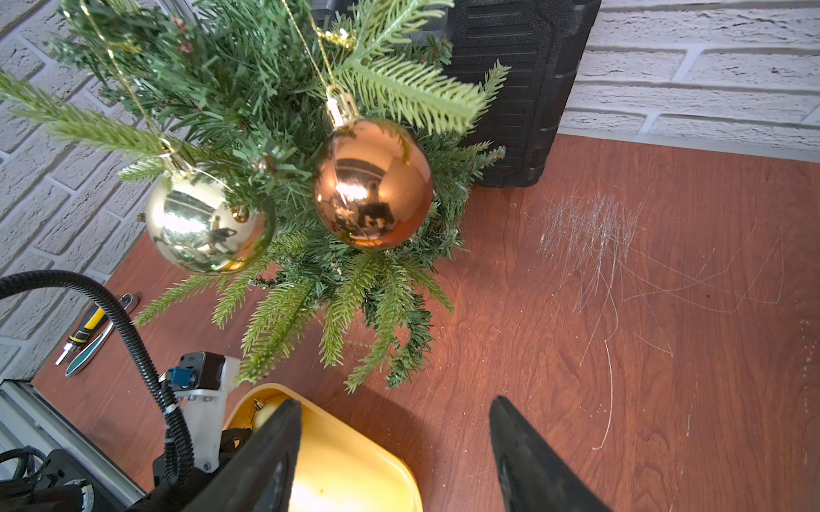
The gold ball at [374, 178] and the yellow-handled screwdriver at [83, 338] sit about 0.71 meters from each other.
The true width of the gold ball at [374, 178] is 0.04 meters.
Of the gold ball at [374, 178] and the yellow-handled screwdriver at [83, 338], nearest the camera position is the gold ball.
